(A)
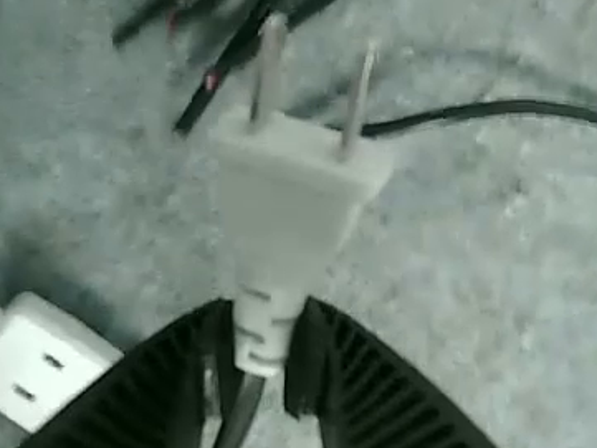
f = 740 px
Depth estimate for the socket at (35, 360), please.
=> 0.214 m from the camera.
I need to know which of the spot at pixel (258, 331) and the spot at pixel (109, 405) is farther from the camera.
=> The farther one is the spot at pixel (258, 331).
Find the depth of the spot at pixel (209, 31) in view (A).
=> The depth is 0.232 m.
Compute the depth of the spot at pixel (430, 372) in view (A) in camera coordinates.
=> 0.254 m.
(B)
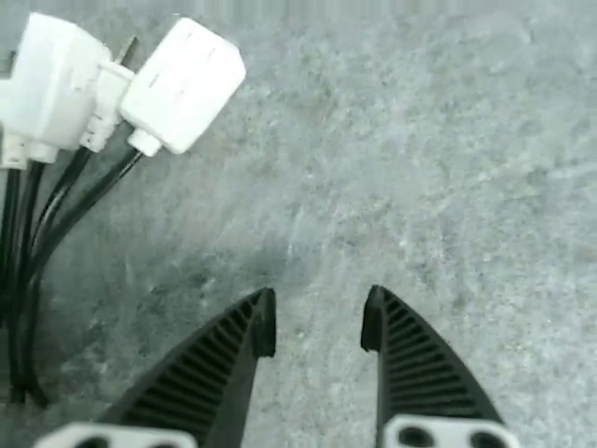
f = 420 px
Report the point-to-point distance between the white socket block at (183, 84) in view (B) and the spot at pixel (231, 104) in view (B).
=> Approximately 0.025 m.
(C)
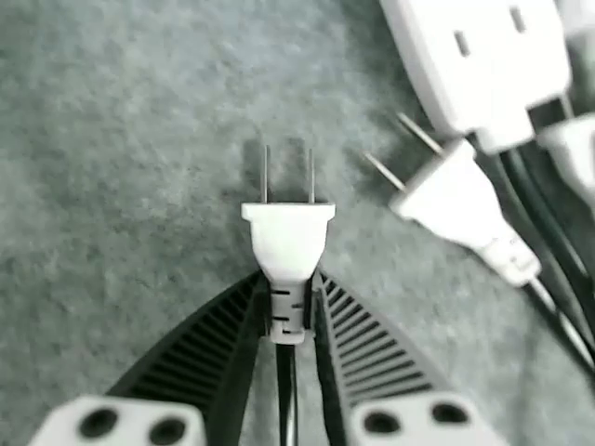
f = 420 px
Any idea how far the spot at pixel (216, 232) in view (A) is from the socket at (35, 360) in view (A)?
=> 0.065 m or so.
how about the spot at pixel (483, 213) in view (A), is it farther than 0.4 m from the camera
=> No
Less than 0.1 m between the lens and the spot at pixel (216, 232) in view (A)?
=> No
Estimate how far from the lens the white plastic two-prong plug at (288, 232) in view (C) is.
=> Its depth is about 0.094 m.
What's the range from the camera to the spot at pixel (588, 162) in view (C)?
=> About 0.088 m.
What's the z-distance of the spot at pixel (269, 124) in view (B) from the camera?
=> Depth: 0.183 m.
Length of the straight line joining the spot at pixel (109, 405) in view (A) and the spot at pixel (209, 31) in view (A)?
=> About 0.157 m apart.
